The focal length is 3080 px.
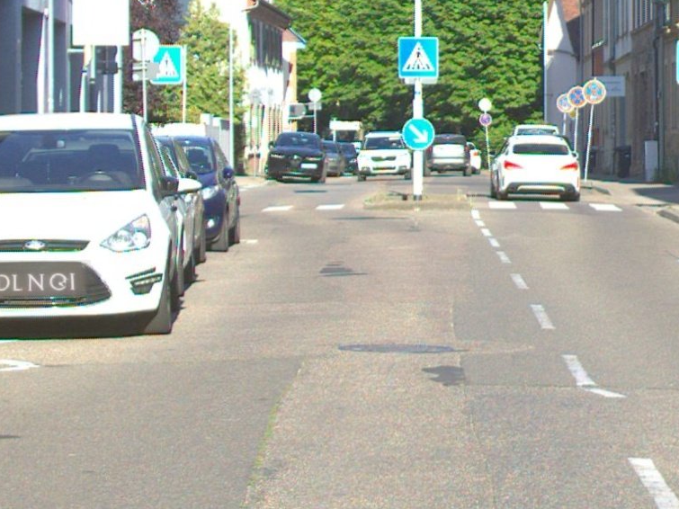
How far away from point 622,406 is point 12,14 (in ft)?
92.3

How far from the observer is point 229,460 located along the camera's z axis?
13.7 m

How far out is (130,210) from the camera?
22.1m

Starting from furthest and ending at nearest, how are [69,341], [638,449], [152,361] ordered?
[69,341], [152,361], [638,449]

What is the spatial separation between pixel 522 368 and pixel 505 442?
4201mm

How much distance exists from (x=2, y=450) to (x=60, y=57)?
124 feet

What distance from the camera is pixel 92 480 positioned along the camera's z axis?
42.6ft

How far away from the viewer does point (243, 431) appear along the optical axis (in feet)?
49.2

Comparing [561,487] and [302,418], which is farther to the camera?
[302,418]

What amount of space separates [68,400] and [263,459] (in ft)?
12.1

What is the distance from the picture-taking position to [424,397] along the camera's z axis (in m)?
16.6

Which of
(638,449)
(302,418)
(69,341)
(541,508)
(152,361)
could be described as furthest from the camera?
(69,341)

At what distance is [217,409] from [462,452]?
2502mm

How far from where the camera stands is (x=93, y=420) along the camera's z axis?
15.9 m

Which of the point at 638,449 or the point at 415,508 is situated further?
the point at 638,449

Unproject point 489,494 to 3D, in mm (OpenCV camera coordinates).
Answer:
(607, 963, 12491)

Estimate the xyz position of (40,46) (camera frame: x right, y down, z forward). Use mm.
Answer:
(-4615, -3208, 47899)

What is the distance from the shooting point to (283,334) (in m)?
22.3

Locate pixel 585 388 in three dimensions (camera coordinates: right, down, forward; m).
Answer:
(1.40, 0.76, 17.50)

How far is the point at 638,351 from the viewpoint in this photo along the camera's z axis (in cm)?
2054

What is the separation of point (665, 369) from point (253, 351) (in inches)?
120

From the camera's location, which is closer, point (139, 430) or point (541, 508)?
point (541, 508)

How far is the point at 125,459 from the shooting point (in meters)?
13.8
